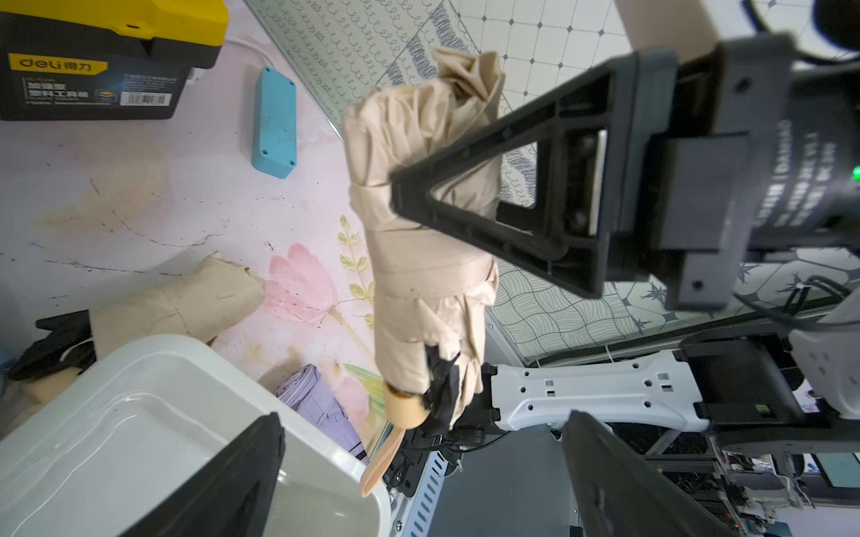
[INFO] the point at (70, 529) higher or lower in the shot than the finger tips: lower
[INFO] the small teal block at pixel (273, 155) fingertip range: 41.8 cm
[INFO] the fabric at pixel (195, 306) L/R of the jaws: left
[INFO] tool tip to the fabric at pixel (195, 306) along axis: 15.9 cm
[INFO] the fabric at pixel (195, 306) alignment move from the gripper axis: left 20.1 cm, then down 6.6 cm
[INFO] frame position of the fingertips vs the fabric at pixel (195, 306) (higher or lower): lower
